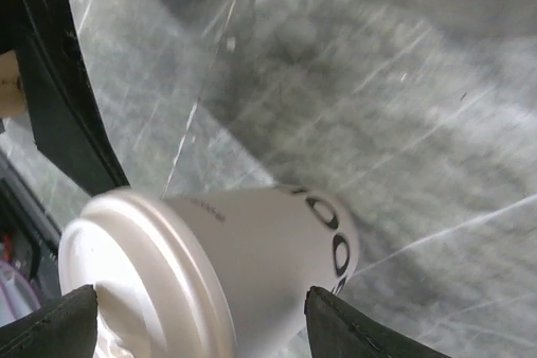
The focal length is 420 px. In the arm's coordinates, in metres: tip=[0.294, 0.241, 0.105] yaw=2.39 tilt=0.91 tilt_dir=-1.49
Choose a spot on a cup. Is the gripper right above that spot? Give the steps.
Cup: pixel (201, 279)
Where the gripper would land: (202, 294)
Gap right in the image ~ 0.020 m
Gap up in the image ~ 0.017 m
Image right, in the arm's axes = (cos(yaw), sin(yaw)) = (cos(2.39), sin(2.39)) = (-0.731, 0.683)
Image up, in the arm's axes = (-sin(yaw), cos(yaw)) = (-0.683, -0.731)
Move = gap right * image right + gap up * image up = 0.020 * (-0.731, 0.683) + 0.017 * (-0.683, -0.731) = (-0.026, 0.001) m
Goal = tip + move = (0.294, 0.241) + (-0.026, 0.001) = (0.268, 0.242) m
Distance to move = sqrt((-0.026)**2 + 0.001**2) = 0.026 m
Lined up (within 0.02 m)? 0.026 >= 0.02, so no
